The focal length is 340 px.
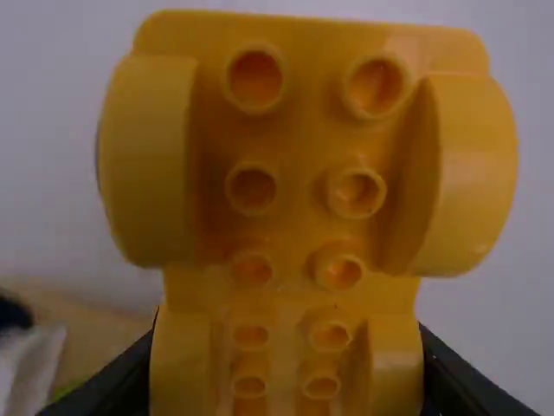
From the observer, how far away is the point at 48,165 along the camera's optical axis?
0.193m

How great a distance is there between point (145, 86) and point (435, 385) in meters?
0.074

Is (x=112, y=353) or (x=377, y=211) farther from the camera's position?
(x=112, y=353)

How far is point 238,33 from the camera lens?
0.169 ft

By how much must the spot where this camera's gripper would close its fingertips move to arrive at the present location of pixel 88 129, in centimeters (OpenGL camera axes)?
(-11.1, 8.0, -9.4)

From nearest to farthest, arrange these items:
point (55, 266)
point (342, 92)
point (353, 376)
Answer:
point (342, 92) → point (353, 376) → point (55, 266)

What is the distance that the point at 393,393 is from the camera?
68 mm

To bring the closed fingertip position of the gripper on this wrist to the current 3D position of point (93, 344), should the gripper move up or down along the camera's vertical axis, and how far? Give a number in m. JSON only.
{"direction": "down", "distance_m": 0.054}

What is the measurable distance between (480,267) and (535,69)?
124 mm

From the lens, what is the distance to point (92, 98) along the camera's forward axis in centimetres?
18.4

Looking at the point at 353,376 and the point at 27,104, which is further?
the point at 27,104

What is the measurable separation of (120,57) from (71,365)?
19.9 cm

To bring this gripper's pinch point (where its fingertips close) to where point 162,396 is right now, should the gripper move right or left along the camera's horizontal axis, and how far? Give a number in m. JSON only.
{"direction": "left", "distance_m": 0.025}

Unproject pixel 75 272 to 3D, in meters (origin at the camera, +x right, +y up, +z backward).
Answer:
(-0.132, -0.039, -0.212)

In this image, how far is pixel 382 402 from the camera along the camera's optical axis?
68 millimetres

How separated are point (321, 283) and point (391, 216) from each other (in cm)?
1.8

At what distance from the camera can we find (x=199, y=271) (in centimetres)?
6.4

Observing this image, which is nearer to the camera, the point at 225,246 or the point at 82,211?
the point at 225,246

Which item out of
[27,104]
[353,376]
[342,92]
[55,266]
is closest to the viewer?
[342,92]

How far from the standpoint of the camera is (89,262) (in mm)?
210

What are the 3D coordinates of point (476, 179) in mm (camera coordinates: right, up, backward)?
(28, 5, -50)

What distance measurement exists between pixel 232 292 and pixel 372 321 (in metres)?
0.030

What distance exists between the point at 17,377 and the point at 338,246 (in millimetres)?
218

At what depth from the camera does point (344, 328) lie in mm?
69

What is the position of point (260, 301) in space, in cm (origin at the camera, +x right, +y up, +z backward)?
(-0.5, -1.8, -6.8)

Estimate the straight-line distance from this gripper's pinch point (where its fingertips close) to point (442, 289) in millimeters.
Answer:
172

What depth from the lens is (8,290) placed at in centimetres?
19.9
